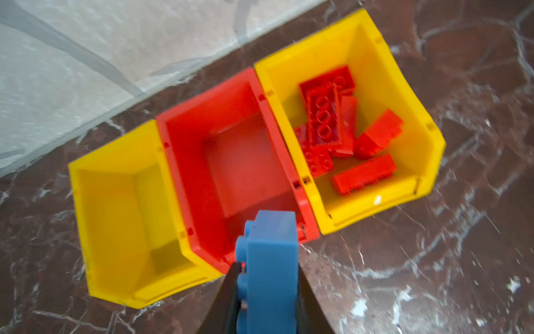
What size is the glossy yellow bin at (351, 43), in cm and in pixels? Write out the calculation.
Actual size: about 18.3 cm
Edge pixels: (319, 31), (391, 206)
Size in pixels = sqrt((391 - 319)^2 + (206 - 31)^2) = 189 px
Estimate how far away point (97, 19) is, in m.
0.22
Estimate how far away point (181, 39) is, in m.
0.28
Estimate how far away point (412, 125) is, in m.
0.17
